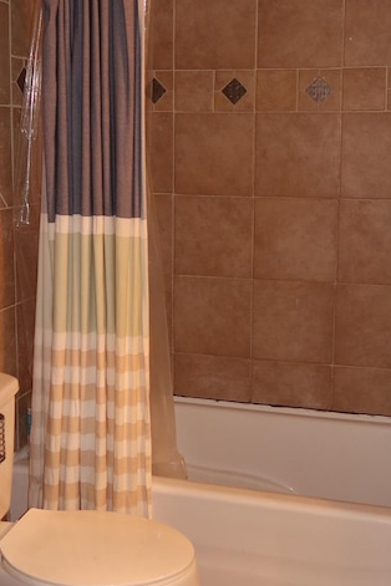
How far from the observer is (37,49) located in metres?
2.32

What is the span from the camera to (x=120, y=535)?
213 centimetres

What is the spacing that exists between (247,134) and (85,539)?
5.19 ft

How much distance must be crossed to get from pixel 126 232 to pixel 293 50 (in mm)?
1117

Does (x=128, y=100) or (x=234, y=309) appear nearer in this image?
(x=128, y=100)

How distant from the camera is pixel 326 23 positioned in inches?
115

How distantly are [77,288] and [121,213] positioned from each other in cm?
25

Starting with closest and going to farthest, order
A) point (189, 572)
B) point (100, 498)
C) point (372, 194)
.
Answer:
point (189, 572) < point (100, 498) < point (372, 194)

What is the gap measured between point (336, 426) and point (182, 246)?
34.0 inches

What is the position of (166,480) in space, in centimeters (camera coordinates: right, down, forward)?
(-9, 55, 256)

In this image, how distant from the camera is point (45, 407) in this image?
8.09 feet

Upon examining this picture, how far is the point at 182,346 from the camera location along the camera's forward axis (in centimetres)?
331

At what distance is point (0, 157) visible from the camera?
258 cm

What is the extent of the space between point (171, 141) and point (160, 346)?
95cm

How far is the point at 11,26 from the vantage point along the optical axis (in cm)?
256

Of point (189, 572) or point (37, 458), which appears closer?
point (189, 572)

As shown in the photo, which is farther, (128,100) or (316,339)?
(316,339)

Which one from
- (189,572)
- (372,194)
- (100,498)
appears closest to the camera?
(189,572)

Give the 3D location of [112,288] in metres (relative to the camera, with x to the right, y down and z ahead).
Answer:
(-0.23, -0.01, 2.33)

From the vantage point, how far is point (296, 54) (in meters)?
2.97

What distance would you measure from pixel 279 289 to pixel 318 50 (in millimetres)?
861

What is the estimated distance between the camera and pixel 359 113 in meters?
2.95

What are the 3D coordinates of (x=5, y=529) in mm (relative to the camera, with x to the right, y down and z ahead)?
(-491, 610, 2238)
